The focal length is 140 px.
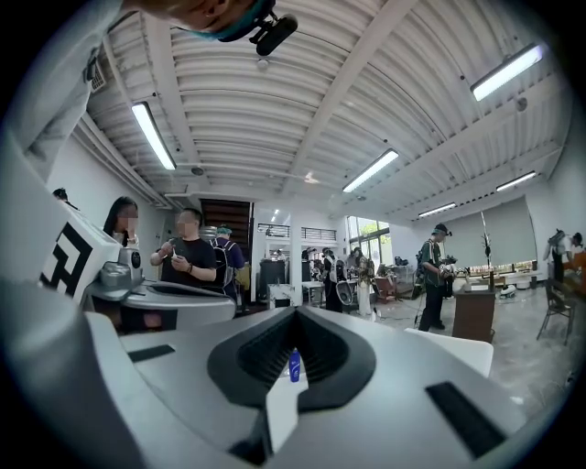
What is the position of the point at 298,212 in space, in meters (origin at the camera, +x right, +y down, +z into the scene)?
(0.061, -0.615, 3.346)

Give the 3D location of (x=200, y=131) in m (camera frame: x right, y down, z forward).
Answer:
(-1.365, -1.512, 1.446)

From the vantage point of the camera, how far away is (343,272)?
257.4 centimetres

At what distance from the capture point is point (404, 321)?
2.123 meters

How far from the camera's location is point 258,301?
295.1 cm

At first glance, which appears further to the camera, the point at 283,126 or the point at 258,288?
the point at 258,288

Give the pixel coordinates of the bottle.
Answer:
(295,365)

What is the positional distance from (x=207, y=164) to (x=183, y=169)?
885 millimetres

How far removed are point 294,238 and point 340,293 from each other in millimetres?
1532

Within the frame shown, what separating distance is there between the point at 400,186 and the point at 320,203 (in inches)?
82.27

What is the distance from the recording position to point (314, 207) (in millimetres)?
3549

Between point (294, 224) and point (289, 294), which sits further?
point (294, 224)

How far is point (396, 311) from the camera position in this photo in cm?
268.6

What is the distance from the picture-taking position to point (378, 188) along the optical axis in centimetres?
292.8

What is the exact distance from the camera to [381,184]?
2.774 m

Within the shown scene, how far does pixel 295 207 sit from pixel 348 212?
67.76 inches

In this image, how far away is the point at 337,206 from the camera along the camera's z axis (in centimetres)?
384.5
